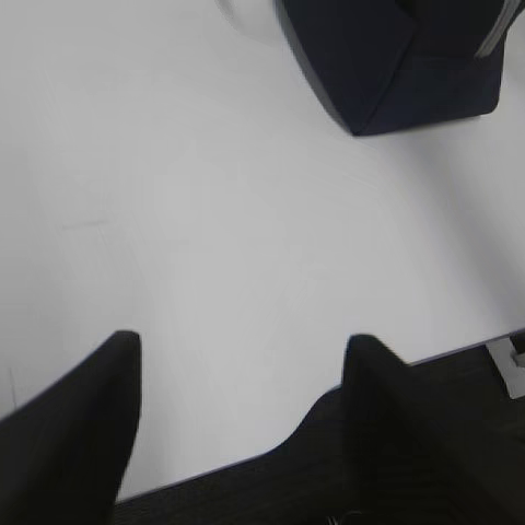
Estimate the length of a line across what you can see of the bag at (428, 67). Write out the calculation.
Real span ≈ 16.5 cm
Edge pixels: (303, 67), (501, 67)
Span in pixels = 501 − 303 = 198 px
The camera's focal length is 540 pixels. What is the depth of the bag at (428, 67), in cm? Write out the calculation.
Distance = focal length × real span ÷ span in pixels = 540 × 16.5 ÷ 198 = 45.0 cm
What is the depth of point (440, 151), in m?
0.45
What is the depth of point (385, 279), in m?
0.38
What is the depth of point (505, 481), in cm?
6.5
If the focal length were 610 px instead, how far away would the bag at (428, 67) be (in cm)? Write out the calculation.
Distance = focal length × real span ÷ span in pixels = 610 × 16.5 ÷ 198 = 50.8 cm
